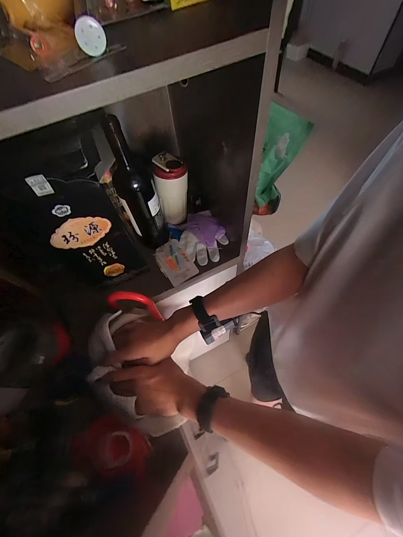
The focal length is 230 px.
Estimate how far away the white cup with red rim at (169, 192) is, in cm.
54.9
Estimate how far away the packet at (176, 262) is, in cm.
55.3
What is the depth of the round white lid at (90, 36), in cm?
20.0
